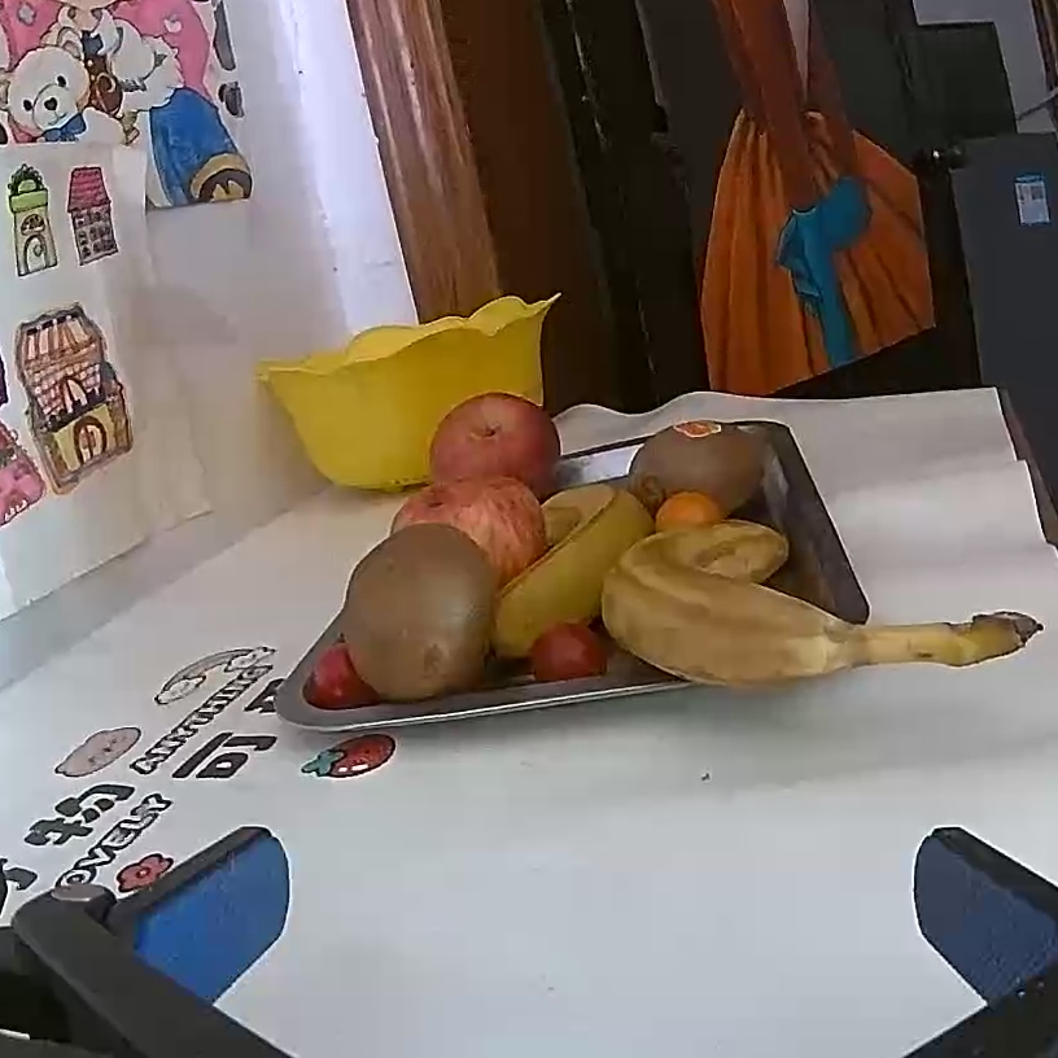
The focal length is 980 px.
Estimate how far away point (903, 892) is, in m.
0.199
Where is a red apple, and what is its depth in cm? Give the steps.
Location: (493, 432)
Endpoints: (434, 433), (560, 449)
Size in pixels = sqrt((560 - 434)**2 + (449 - 433)**2) = 127 px
Actual size ~ 7.1 cm
Distance = focal length * actual size / size in pixels = 980 * 7.1 / 127 = 54.8 cm
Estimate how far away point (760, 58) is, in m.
1.062
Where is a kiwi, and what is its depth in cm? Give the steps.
Location: (420, 595)
Endpoints: (403, 700), (434, 523)
Size in pixels = sqrt((434 - 403)**2 + (700 - 523)**2) = 180 px
Actual size ~ 6.1 cm
Distance = focal length * actual size / size in pixels = 980 * 6.1 / 180 = 33.2 cm
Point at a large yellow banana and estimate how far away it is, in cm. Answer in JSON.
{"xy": [687, 602], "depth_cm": 26.4}
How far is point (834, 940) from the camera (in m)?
0.191
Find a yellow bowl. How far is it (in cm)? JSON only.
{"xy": [370, 402], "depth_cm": 58.7}
